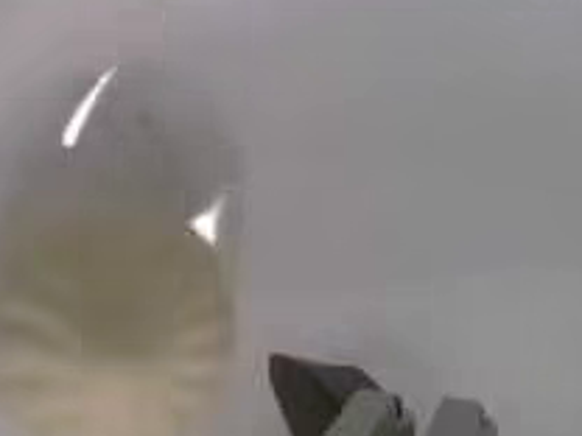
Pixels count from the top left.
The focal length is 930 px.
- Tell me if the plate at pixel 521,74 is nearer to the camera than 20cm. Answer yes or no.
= No.
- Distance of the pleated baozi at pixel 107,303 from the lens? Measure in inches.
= 11.1
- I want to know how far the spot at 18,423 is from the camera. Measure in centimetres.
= 28.2
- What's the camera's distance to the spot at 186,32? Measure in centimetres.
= 29.2
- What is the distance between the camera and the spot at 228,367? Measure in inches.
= 12.2
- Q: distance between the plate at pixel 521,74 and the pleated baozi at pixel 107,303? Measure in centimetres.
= 15.4
